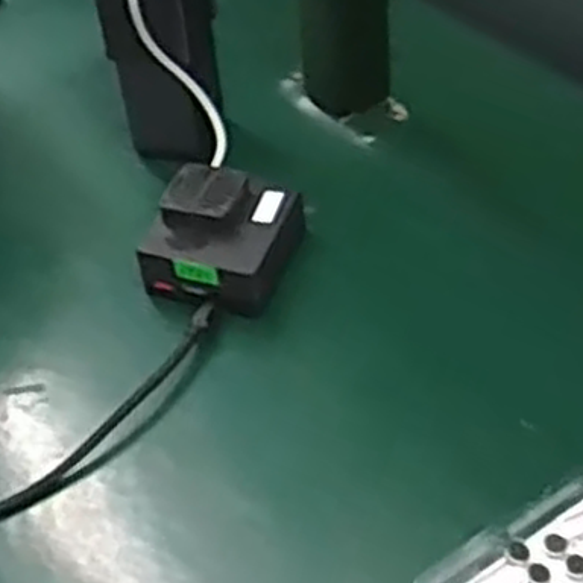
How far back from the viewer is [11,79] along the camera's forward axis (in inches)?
31.22

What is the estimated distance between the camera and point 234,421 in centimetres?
85.4

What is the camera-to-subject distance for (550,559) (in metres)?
0.459

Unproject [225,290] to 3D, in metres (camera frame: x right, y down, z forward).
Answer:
(-0.034, -0.001, 0.560)

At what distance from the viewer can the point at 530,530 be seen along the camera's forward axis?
1.537ft

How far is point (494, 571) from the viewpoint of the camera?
0.457 meters

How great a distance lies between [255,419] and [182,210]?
0.309 m

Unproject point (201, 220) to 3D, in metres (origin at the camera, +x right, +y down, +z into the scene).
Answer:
(-0.049, -0.039, 0.582)

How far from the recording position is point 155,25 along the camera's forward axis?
60.1 cm

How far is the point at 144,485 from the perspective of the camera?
0.861m

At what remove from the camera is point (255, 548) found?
83.9 cm

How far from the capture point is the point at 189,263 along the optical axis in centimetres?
56.5

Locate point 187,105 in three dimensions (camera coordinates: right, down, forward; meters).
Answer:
(-0.064, -0.114, 0.646)
